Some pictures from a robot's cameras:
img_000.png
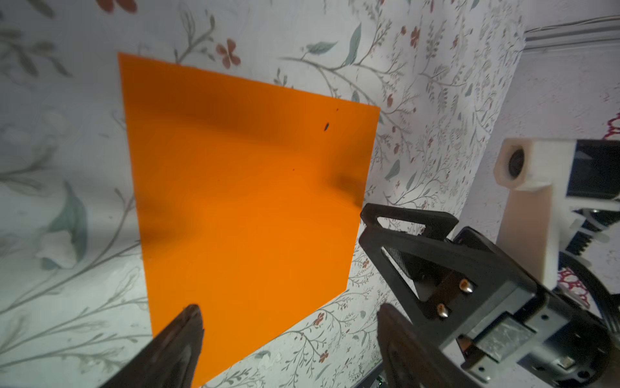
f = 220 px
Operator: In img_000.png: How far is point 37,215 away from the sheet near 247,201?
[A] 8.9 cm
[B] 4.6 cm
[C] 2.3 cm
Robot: A
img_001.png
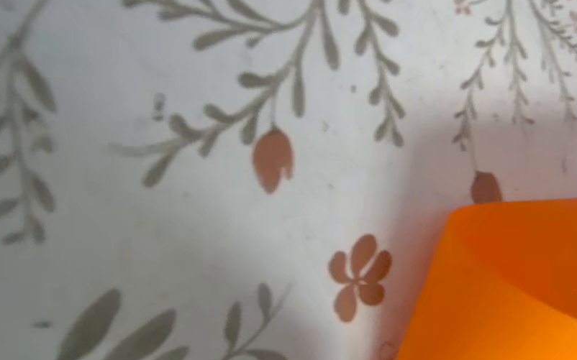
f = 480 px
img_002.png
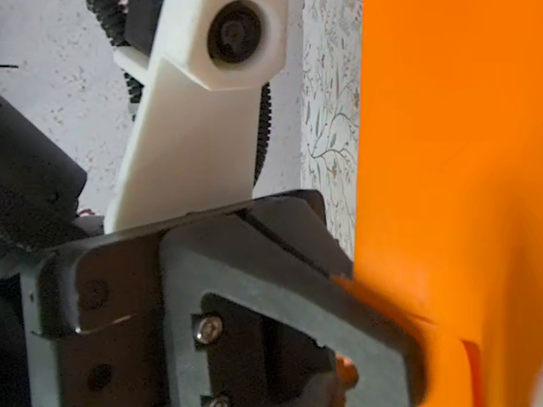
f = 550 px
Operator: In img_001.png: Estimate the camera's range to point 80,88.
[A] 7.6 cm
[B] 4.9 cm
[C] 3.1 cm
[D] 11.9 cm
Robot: A
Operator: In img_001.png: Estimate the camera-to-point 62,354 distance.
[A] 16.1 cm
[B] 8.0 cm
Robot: B
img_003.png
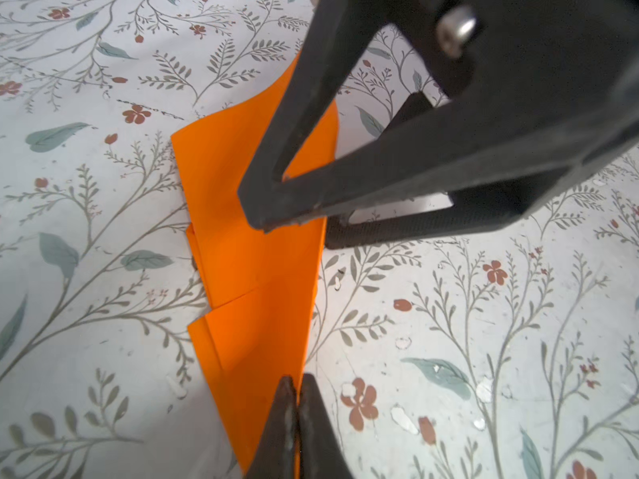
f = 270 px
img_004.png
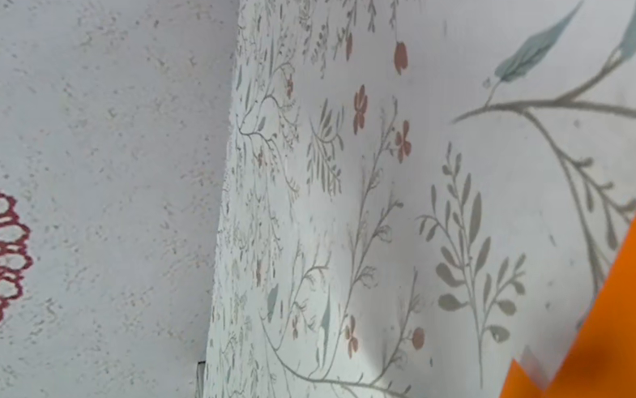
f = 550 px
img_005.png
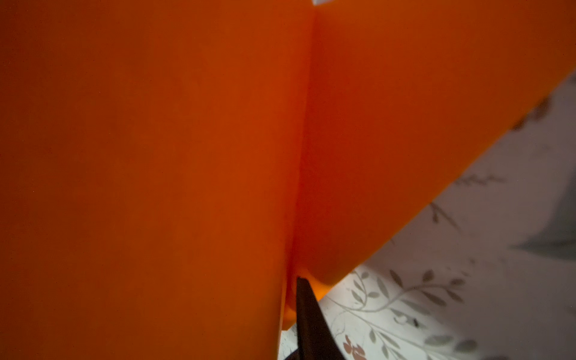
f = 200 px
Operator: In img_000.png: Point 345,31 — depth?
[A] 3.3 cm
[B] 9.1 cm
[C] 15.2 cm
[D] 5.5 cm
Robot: C
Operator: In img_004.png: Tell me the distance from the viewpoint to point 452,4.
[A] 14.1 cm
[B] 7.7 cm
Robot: A
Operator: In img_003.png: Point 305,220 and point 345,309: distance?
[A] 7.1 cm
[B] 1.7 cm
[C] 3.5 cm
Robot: A
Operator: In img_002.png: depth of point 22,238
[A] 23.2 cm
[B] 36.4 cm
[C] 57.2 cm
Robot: A
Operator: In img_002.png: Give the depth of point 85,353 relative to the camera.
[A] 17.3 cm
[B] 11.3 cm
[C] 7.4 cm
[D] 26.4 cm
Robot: A
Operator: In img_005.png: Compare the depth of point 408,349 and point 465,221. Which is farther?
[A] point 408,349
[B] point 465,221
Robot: A
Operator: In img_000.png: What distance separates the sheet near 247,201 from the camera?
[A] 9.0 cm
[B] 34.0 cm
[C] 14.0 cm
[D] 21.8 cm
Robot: C
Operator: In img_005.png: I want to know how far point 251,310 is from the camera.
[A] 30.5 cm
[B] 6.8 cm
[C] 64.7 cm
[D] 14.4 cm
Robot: B
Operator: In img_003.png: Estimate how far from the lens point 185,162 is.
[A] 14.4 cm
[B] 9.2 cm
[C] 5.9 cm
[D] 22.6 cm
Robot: A
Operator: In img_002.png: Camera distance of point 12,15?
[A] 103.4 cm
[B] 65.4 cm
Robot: B
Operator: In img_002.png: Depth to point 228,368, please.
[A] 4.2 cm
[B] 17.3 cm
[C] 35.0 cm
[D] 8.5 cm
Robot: B
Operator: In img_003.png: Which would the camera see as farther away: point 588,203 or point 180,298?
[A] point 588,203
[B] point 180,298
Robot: A
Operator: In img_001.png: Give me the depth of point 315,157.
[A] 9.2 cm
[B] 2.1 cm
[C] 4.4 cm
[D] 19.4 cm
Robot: A
